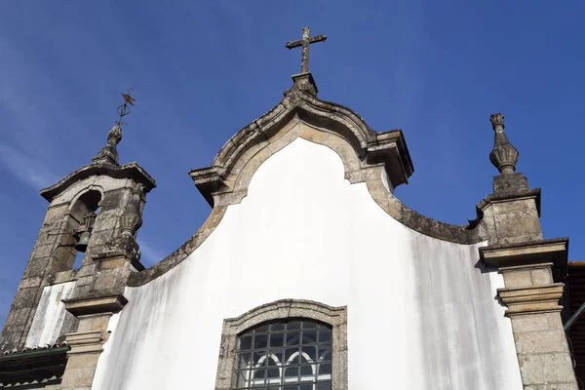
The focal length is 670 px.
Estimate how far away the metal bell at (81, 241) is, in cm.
1085.2
